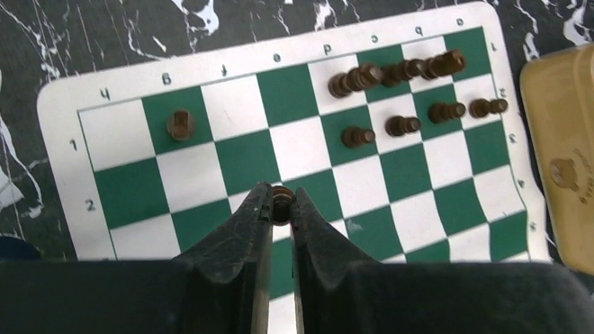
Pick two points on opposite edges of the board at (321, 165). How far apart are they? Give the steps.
Actual span ≈ 33.5 cm
Opposite edges: (64, 214), (523, 128)
Apparent span = √((523 − 64)² + (214 − 128)²) = 467 px
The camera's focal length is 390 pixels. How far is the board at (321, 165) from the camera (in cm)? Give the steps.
Depth = focal length × actual span ÷ apparent span = 390 × 33.5 ÷ 467 = 28.0 cm
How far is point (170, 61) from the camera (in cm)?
24.5
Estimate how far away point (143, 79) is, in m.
0.240
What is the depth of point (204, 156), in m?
0.249
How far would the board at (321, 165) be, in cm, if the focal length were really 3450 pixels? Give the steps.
Depth = focal length × actual span ÷ apparent span = 3450 × 33.5 ÷ 467 = 247.5 cm
